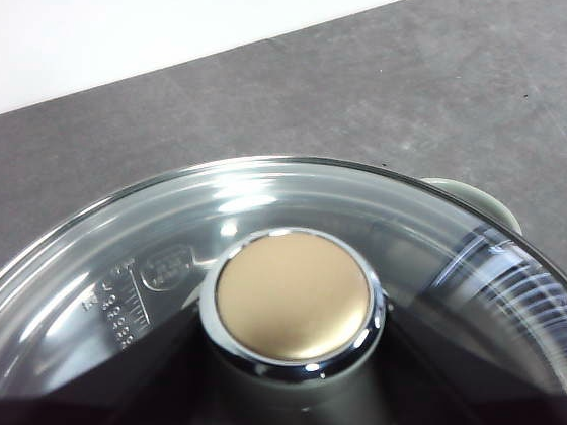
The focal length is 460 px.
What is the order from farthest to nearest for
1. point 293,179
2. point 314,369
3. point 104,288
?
1. point 293,179
2. point 104,288
3. point 314,369

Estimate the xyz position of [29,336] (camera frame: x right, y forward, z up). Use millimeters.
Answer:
(-87, 160, -43)

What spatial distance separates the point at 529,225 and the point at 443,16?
1.409 feet

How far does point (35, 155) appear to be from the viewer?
1.520 feet

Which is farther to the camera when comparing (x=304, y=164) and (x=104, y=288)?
(x=304, y=164)

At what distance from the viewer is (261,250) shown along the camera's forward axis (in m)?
0.111

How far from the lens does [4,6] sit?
0.459m

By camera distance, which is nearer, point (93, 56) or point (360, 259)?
point (360, 259)

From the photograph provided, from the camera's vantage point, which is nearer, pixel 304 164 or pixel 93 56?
pixel 304 164

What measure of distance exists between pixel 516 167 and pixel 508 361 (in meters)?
0.341

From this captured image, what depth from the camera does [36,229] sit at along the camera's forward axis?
0.393m

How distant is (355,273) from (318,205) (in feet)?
0.291

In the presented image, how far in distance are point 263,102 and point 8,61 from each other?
271 millimetres

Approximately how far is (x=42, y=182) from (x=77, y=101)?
138mm

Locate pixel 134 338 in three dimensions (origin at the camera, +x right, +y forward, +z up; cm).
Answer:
(-5.5, 17.0, -4.6)

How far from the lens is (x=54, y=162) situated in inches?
17.91

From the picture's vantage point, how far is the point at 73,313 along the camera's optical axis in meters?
0.168

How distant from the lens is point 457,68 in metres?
0.585

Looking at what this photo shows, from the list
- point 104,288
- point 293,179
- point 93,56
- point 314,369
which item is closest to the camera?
point 314,369

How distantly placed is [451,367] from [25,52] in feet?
1.801

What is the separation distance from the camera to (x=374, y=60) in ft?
1.973

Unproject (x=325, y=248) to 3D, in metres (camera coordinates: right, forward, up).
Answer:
(0.010, 0.111, -0.009)

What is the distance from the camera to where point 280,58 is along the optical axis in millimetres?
606
